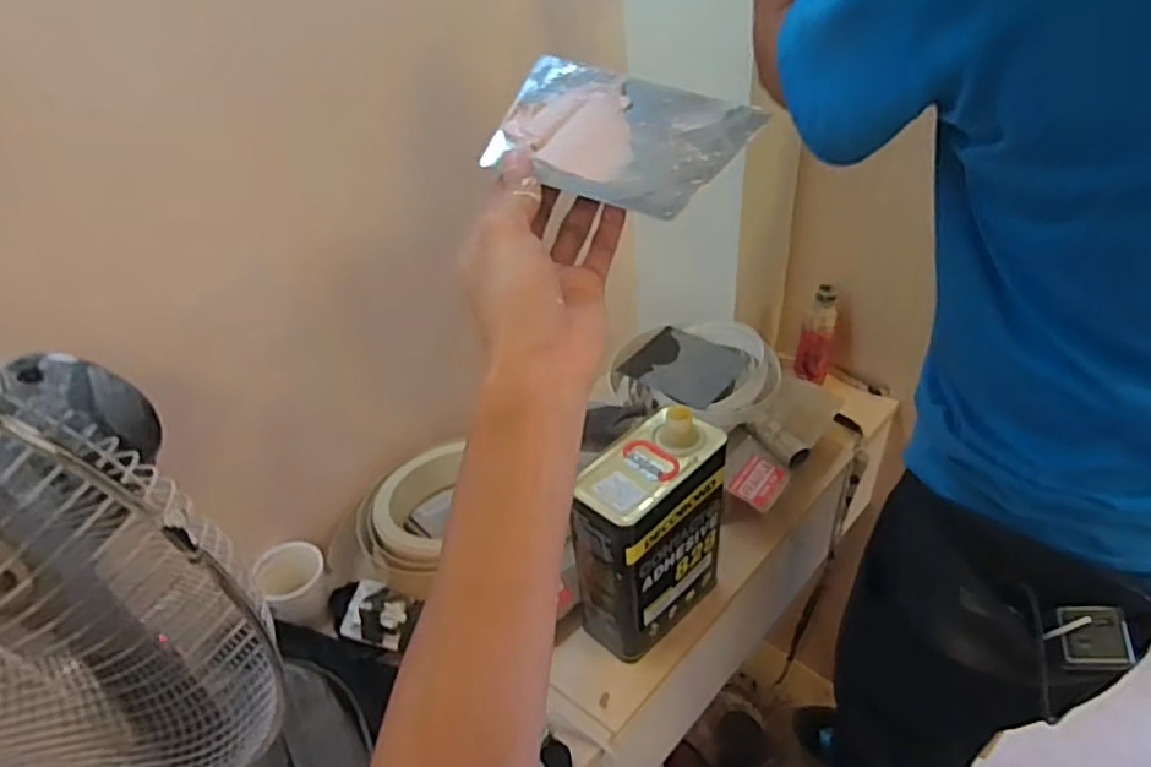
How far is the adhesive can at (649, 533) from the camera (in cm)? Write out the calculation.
Edge pixels: (655, 411), (634, 661)
Physical span ≈ 27.6 cm
Span in the image = √((655 - 634)² + (661 - 411)²) = 251 px
Focal length ≈ 740 px
Distance = focal length × physical span / span in the image = 740 × 27.6 / 251 = 81.4 cm
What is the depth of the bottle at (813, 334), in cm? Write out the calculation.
Edge pixels: (830, 285), (807, 382)
Physical span ≈ 15.5 cm
Span in the image = √((830 - 807)² + (382 - 285)²) = 100 px
Distance = focal length × physical span / span in the image = 740 × 15.5 / 100 = 114.7 cm
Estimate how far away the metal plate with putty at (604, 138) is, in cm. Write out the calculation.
Edge pixels: (479, 164), (763, 114)
Physical span ≈ 15.6 cm
Span in the image = √((763 - 479)² + (164 - 114)²) = 288 px
Distance = focal length × physical span / span in the image = 740 × 15.6 / 288 = 40.1 cm
